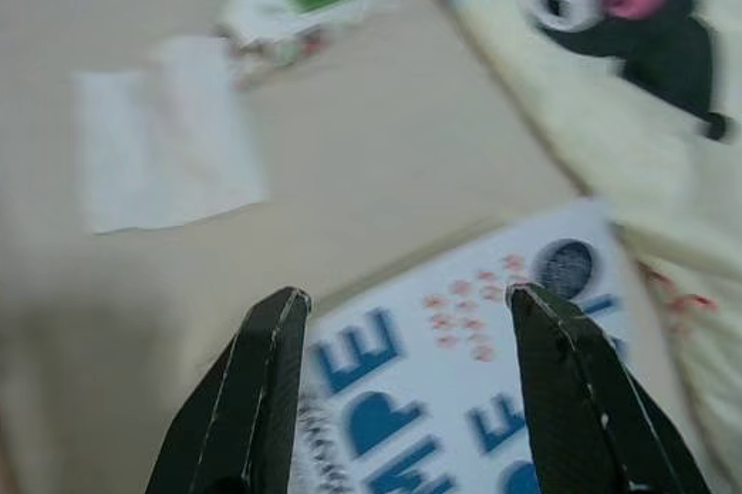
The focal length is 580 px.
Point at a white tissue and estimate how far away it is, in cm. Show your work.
Location: (171, 159)
Opposite edges: (83, 158), (240, 113)
Span in the image = √((240 − 83)² + (158 − 113)²) = 163 px
True span ≈ 8.2 cm
Distance = focal length × true span ÷ span in the image = 580 × 8.2 ÷ 163 = 29.2 cm
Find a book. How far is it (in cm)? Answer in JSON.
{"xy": [414, 483], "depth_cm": 26.5}
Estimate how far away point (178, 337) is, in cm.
27.7
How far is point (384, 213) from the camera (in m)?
0.337
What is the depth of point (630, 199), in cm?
38.1
